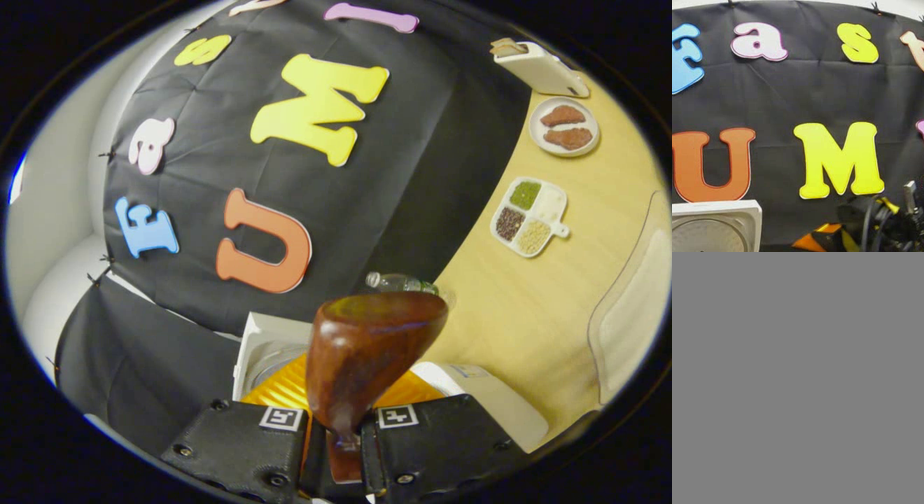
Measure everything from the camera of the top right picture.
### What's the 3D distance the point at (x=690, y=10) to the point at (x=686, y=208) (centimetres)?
101.4 centimetres

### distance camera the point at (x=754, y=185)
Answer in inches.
31.6 inches

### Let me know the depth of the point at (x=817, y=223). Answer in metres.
0.803 metres

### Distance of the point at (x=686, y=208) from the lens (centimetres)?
36.7 centimetres

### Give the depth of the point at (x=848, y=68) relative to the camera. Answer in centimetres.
100.3 centimetres

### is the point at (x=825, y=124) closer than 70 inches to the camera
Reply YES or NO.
YES

